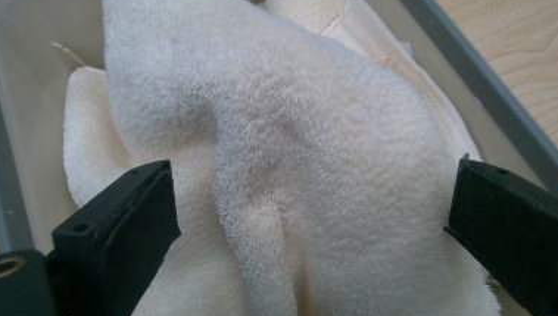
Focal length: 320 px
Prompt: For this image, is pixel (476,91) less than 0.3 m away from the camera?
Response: Yes.

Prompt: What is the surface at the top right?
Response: It is a light, wood-grained surface.

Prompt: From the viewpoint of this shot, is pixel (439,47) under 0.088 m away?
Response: No.

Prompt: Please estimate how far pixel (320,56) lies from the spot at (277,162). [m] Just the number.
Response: 0.034

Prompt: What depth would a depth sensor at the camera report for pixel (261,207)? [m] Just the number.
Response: 0.102

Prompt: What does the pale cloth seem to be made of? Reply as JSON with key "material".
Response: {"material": "terry cloth"}

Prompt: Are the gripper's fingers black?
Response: Yes, they're black.

